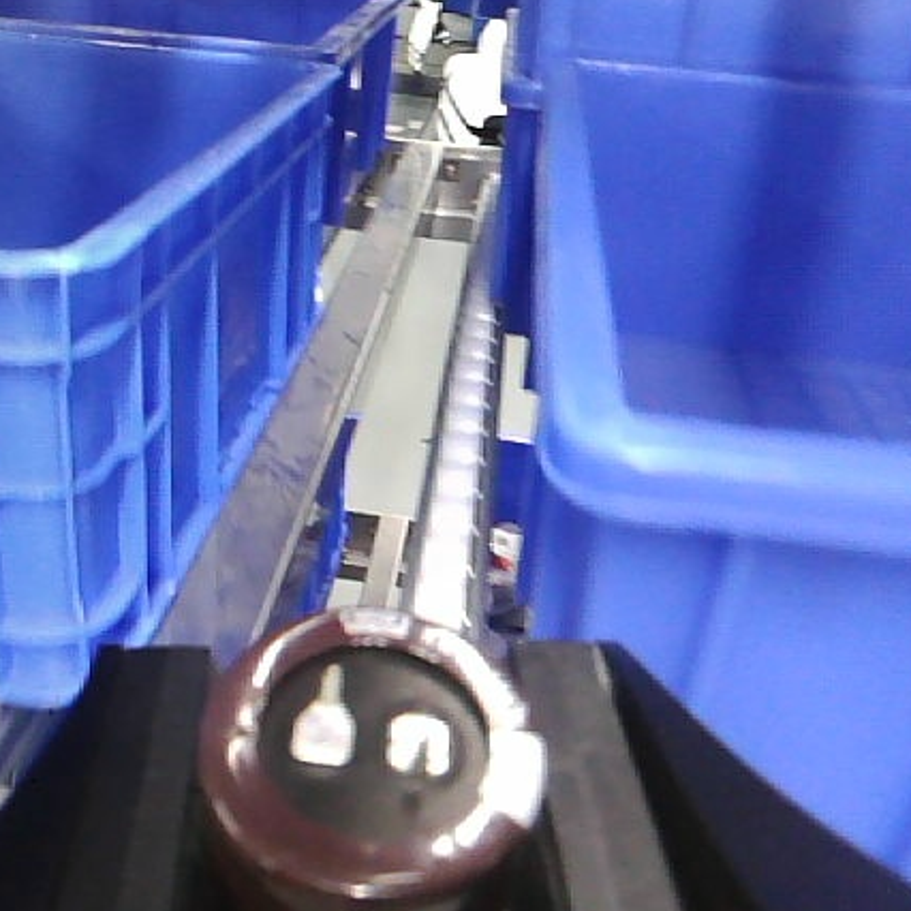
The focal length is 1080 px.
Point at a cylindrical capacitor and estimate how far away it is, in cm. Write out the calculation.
Position in the image: (373, 758)
Edge pixels: (206, 794), (539, 794)
Size in pixels = 539 - 206 = 333 px
Actual size ≈ 2.6 cm
Distance = focal length × actual size / size in pixels = 1080 × 2.6 / 333 = 8.4 cm
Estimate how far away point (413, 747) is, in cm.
8.8
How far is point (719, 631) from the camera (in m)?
0.253
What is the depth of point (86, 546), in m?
0.352
